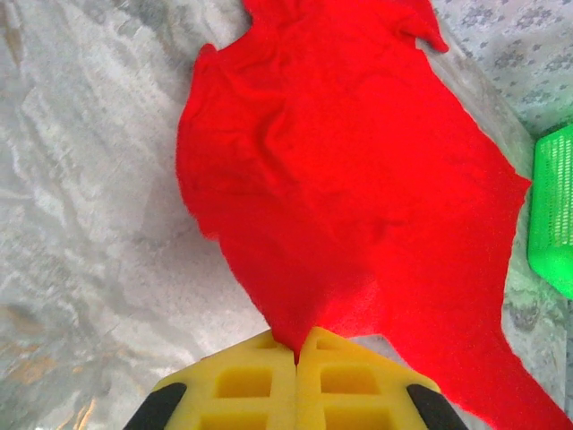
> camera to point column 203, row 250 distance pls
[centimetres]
Roughly 31.2 centimetres.
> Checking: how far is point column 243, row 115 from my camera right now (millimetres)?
Point column 243, row 115 sits about 339 millimetres away.
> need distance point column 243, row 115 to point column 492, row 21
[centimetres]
About 53.7 centimetres.
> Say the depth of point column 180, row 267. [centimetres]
Maybe 29.9 centimetres.
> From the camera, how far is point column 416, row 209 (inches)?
I'd estimate 18.9 inches.
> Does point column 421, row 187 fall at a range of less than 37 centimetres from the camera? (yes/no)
No
